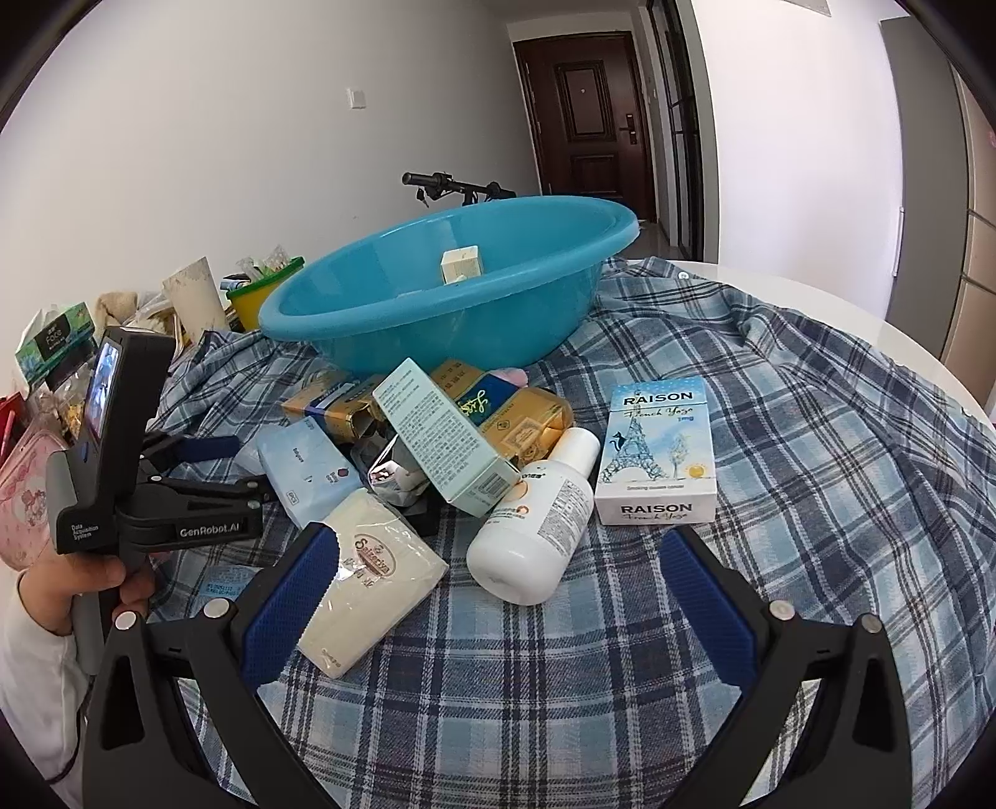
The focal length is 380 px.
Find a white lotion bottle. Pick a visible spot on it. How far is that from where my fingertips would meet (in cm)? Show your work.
Where the fingertips would meet: at (498, 521), depth ~ 12.9 cm
White lotion bottle: at (520, 551), depth ~ 13.7 cm
Forward = object depth - fingertip depth = 13.7 - 12.9 = 0.8 cm
Right of the fingertips ~ 0.8 cm
Down from the fingertips ~ 1.4 cm
Straight-line distance = sqrt(forward**2 + right**2 + down**2) = sqrt(0.8**2 + 0.8**2 + 1.4**2) = 1.8 cm
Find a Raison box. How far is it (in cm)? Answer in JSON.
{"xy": [658, 465], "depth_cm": 16.4}
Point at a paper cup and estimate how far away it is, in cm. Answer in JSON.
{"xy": [192, 290], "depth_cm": 41.2}
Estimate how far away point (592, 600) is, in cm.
14.6
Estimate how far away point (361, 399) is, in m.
0.225
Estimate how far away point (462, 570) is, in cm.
17.3
